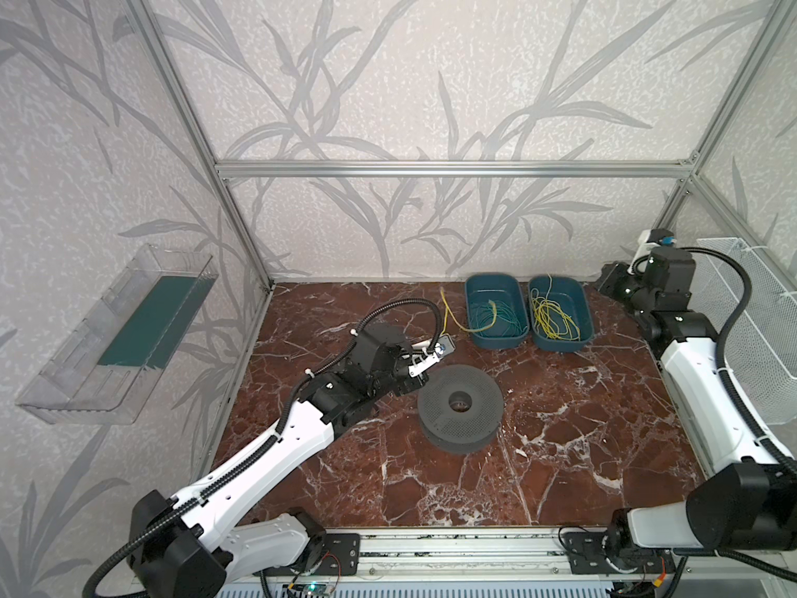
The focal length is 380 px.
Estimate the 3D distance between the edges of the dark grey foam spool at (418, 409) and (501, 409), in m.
0.189
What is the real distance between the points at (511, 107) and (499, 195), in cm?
23.0
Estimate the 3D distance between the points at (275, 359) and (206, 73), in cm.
68.0
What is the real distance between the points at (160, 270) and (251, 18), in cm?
53.1
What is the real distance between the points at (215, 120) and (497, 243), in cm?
79.3
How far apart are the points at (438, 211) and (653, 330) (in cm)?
68.7
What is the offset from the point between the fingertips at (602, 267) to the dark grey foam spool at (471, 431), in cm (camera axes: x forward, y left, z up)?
4.9, 26.9, -35.8
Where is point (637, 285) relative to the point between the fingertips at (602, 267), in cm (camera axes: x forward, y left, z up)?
-13.9, 0.1, -5.0
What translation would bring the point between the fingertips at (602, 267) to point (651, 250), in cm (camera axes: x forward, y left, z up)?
-19.9, 1.1, 0.1
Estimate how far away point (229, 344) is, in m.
1.082
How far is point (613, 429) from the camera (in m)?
0.931
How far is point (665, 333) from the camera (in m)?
0.555
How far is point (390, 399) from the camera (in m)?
0.975
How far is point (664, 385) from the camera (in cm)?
101.3
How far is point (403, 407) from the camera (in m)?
0.960
